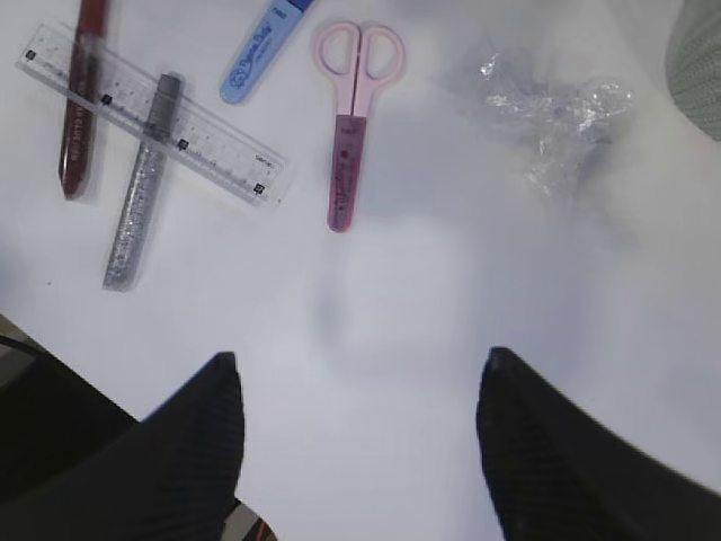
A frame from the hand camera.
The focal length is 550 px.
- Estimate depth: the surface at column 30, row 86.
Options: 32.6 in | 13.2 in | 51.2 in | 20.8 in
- 13.2 in
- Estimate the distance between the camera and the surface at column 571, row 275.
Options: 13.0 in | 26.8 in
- 13.0 in
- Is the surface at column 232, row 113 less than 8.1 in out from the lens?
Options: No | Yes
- No
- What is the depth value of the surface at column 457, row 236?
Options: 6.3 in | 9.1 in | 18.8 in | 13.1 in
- 13.1 in
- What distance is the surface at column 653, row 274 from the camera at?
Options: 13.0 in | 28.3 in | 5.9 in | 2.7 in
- 13.0 in
